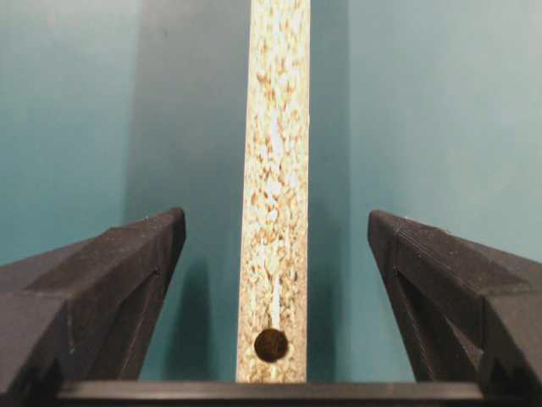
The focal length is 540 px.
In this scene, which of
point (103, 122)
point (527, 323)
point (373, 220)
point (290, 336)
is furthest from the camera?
point (103, 122)

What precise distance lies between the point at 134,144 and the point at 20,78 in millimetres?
46

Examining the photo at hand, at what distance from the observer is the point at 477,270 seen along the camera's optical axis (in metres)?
0.107

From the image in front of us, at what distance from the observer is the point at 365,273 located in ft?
0.566

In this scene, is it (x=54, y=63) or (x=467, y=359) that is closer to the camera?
(x=467, y=359)

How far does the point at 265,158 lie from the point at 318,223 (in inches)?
2.11

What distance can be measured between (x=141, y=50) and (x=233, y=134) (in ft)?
0.145

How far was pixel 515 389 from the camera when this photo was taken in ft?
0.274

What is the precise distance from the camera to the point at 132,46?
0.187 metres

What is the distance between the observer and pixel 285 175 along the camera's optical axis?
12.7 centimetres

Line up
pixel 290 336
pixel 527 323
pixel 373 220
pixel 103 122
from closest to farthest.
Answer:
pixel 527 323
pixel 290 336
pixel 373 220
pixel 103 122

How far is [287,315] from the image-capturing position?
0.394 ft

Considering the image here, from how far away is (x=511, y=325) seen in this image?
0.292 ft

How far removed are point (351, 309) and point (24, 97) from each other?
0.425ft

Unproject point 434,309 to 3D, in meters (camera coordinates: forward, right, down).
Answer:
(0.135, 0.043, 0.027)

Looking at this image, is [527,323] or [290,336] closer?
[527,323]

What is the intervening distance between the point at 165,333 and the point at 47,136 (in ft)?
0.251

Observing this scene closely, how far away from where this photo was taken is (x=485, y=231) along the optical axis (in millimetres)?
176

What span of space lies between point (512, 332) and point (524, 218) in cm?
10.1

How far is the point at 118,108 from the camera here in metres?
0.182

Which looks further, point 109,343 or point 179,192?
point 179,192

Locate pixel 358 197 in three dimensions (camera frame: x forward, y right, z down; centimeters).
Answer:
(17.7, 3.2, -0.1)

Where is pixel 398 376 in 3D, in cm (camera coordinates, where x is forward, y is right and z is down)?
(16.6, 4.2, 5.5)
